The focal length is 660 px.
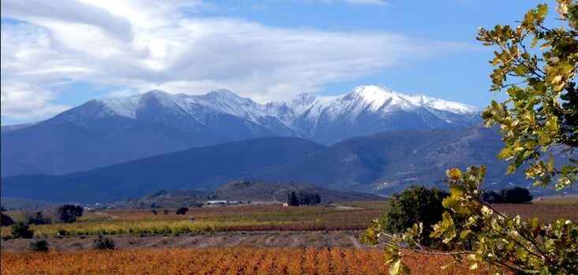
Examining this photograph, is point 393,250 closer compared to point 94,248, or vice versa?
point 393,250

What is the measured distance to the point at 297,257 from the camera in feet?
169

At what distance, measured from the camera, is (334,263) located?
1865 inches

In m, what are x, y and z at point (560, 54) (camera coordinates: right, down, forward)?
(2.99, -0.91, 7.31)

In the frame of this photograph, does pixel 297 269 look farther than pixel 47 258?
No

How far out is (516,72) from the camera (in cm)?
740

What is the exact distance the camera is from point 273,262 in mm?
47719

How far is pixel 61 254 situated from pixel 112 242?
13080 millimetres

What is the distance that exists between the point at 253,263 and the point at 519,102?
40947 millimetres

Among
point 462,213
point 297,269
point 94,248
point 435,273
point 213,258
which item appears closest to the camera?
point 462,213

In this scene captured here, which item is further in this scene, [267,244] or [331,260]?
[267,244]

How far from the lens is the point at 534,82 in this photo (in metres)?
7.27

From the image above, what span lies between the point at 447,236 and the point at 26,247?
3098 inches

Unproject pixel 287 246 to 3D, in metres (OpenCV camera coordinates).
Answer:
(-0.21, 11.63, 70.75)

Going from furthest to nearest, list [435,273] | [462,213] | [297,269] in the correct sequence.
[297,269]
[435,273]
[462,213]

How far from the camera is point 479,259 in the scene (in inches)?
301

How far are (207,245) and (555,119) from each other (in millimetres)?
71325

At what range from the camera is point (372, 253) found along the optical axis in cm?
5247

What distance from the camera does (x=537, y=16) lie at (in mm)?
7273

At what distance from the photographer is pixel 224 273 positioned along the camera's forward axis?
42.7m

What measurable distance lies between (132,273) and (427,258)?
20.4 meters

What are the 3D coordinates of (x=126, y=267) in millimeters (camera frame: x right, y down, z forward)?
(-11292, 9066, 46125)

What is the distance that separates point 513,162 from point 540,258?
131 centimetres
